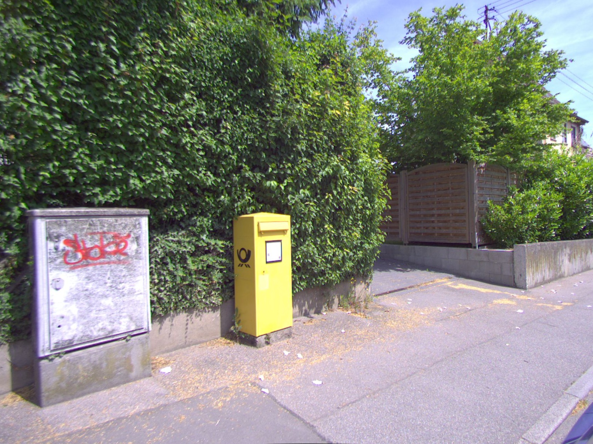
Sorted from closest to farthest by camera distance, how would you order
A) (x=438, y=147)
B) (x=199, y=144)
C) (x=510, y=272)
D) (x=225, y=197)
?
1. (x=199, y=144)
2. (x=225, y=197)
3. (x=510, y=272)
4. (x=438, y=147)

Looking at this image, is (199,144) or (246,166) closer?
(199,144)

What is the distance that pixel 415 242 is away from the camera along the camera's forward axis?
10.3 meters

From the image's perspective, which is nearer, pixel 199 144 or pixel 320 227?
pixel 199 144

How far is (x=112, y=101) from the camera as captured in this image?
9.73ft

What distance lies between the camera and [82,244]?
275 centimetres

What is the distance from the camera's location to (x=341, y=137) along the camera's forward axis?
491 cm

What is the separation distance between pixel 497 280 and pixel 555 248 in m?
1.81

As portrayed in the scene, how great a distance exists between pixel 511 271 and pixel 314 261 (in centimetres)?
517

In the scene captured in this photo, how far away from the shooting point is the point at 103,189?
3.11 m

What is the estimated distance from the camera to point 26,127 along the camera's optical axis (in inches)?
107

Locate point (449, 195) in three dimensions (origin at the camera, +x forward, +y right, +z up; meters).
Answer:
(8.86, 3.75, 0.63)

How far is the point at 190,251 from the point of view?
3.76 metres

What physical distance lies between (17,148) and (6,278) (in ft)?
2.97

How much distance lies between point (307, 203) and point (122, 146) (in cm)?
215

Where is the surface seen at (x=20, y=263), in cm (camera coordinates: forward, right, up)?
(279, -202, -29)

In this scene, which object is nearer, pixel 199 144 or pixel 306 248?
pixel 199 144

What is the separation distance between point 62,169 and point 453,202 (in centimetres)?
811

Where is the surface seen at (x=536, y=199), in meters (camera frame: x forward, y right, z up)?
(8.27, 5.55, 0.50)

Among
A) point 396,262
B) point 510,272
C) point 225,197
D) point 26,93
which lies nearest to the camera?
point 26,93

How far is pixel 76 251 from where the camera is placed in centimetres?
272

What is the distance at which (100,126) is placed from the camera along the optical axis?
2955 mm

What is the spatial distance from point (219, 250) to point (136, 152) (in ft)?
4.21
